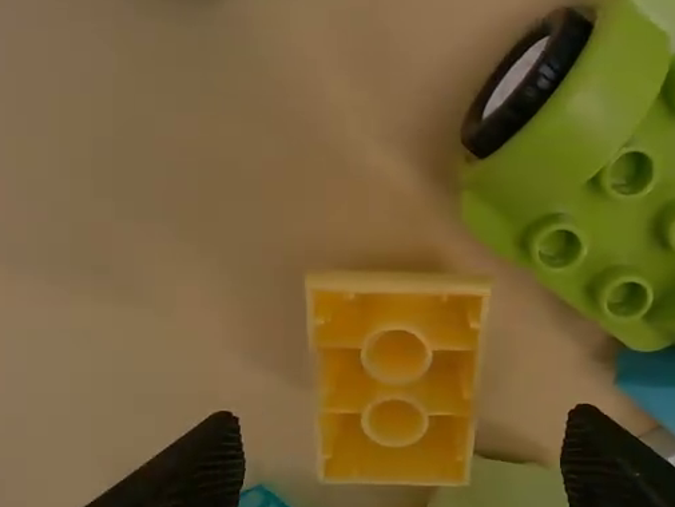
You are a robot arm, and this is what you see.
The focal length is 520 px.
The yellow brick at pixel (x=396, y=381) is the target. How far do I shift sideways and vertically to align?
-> Left: 0.2 centimetres; up: 0.5 centimetres
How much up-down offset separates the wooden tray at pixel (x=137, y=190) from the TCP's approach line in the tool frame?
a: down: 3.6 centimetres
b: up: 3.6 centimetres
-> b
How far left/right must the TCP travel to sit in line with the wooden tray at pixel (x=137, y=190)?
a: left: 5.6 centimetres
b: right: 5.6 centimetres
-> a
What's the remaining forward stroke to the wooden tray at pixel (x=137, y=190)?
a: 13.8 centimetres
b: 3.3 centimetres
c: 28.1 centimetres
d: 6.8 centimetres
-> b
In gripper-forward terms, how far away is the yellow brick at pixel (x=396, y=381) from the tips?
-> 0.9 centimetres
